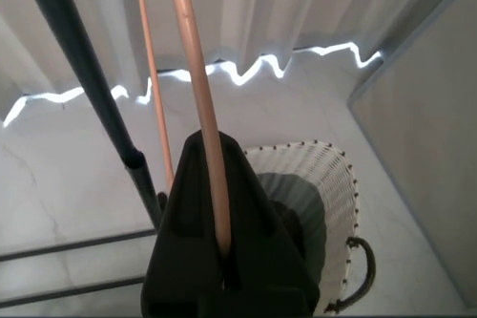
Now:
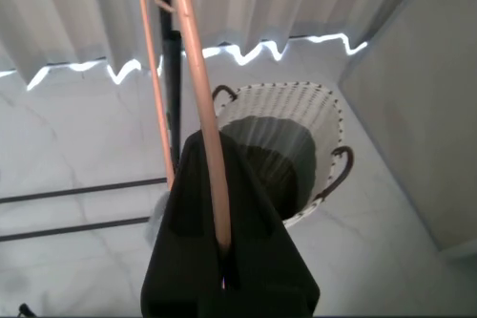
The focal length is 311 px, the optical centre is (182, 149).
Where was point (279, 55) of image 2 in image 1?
[281, 72]
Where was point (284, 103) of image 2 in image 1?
[288, 161]
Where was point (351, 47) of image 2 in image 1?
[362, 59]
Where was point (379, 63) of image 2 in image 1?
[397, 86]
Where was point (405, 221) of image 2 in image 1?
[428, 270]
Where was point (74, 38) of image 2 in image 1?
[48, 70]
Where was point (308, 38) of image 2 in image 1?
[313, 50]
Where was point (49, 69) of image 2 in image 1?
[26, 100]
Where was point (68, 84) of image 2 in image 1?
[47, 117]
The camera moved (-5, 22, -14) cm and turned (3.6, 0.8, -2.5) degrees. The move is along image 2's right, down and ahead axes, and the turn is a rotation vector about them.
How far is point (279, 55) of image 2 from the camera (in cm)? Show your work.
In image 1: (281, 72)
Lens distortion: small
Without the rotation = (281, 72) rotated by (-3.6, -0.8, 2.5) degrees = (278, 97)
Disparity in y = 97 − 55 = 42 px
Pixels from centre = 97 − 149 = -52 px
Depth = (focal length × move down − pixels from centre × move ahead) ÷ disparity = (311 × 22 − (-52) × (-14)) ÷ 42 = (6842 − 728) ÷ 42 = 6114 ÷ 42 = 145.6 cm
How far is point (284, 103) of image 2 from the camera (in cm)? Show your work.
In image 1: (288, 161)
Lens distortion: small
Without the rotation = (288, 161) rotated by (-3.6, -0.8, 2.5) degrees = (283, 185)
Disparity in y = 185 − 103 = 82 px
Pixels from centre = 185 − 149 = 36 px
Depth = (focal length × move down − pixels from centre × move ahead) ÷ disparity = (311 × 22 − 36 × (-14)) ÷ 82 = (6842 − (-504)) ÷ 82 = 7346 ÷ 82 = 89.6 cm
